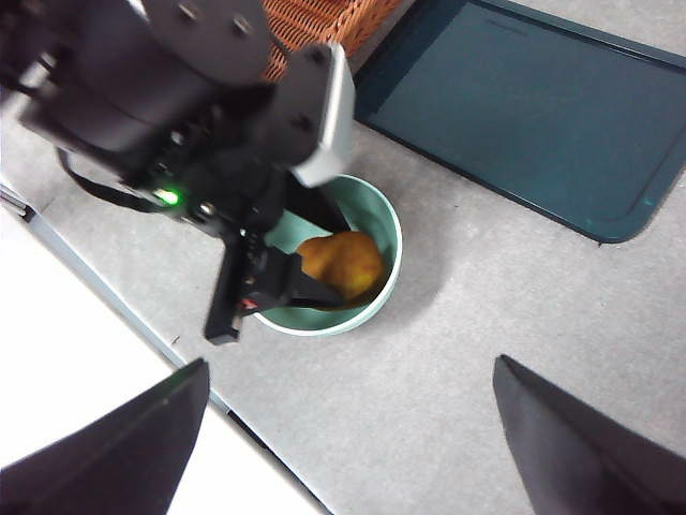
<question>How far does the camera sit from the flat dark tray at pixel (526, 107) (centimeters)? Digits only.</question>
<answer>38.9</answer>
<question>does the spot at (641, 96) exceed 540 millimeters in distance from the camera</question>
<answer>No.</answer>
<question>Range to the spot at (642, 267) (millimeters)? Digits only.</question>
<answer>325</answer>
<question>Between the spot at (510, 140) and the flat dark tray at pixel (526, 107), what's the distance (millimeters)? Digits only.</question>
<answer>32</answer>
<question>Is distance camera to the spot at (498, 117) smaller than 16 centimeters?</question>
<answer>No.</answer>
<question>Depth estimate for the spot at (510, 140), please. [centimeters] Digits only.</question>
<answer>38.1</answer>
